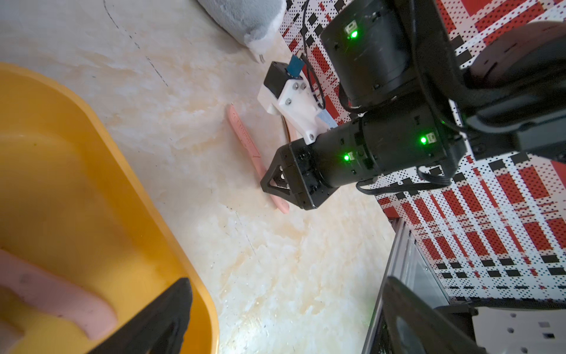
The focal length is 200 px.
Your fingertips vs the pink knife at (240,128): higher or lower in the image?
Lower.
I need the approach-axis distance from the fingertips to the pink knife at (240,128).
24.0 cm.
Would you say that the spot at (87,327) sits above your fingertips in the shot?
No.
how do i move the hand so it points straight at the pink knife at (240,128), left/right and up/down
Left 6.7 cm and up 1.0 cm.
